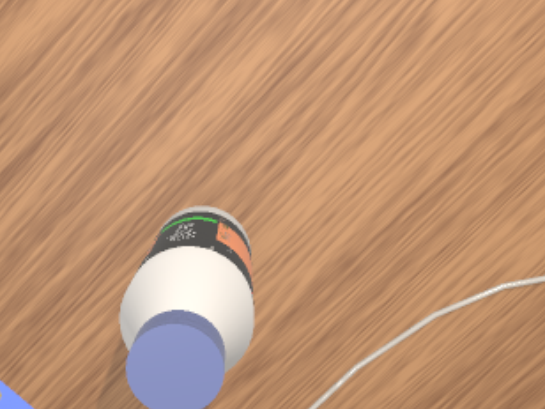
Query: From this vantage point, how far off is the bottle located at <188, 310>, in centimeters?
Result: 22.0 centimetres
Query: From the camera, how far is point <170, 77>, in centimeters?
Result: 33.3 centimetres
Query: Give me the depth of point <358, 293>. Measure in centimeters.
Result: 35.6 centimetres
